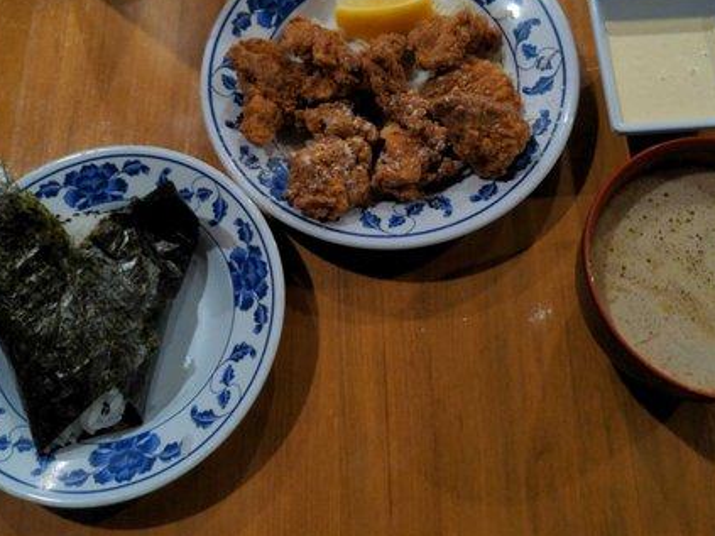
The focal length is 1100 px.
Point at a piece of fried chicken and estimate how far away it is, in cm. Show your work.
Location: (479, 115)
Edge pixels: (455, 70), (507, 168)
Size in pixels = sqrt((507 - 455)^2 + (168 - 70)^2) = 111 px
Real size ≈ 5.2 cm
Distance = focal length * real size / size in pixels = 1100 * 5.2 / 111 = 51.5 cm
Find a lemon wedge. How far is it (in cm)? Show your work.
Location: (382, 12)
Edge pixels: (337, 21), (431, 4)
Size in pixels = sqrt((431 - 337)^2 + (21 - 4)^2) = 96 px
Real size ≈ 4.8 cm
Distance = focal length * real size / size in pixels = 1100 * 4.8 / 96 = 55.0 cm
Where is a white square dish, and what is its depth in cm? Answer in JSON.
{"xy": [688, 7], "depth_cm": 53.9}
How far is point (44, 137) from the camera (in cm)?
55.2
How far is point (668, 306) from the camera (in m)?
0.467
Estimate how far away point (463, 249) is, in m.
0.524
